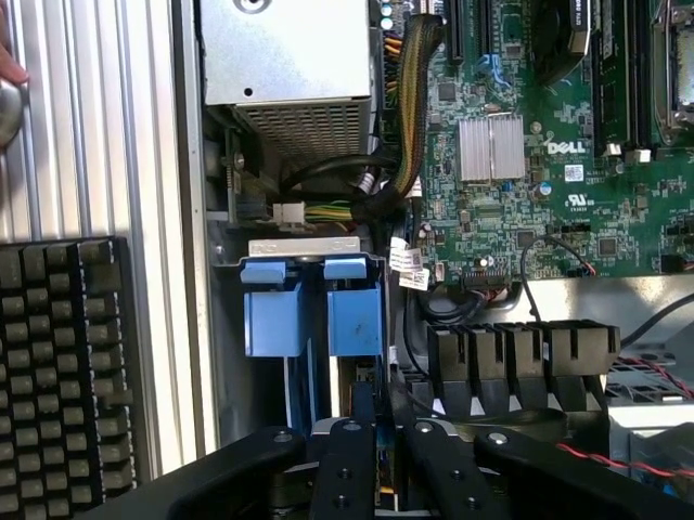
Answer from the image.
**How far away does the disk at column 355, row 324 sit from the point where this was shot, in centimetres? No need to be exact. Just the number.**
17

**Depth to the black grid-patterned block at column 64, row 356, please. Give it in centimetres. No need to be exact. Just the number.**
30

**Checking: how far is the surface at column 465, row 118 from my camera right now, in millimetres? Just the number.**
302

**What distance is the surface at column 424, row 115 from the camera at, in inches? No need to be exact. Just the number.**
9

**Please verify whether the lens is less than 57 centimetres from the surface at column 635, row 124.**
Yes

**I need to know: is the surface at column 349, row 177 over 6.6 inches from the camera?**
Yes

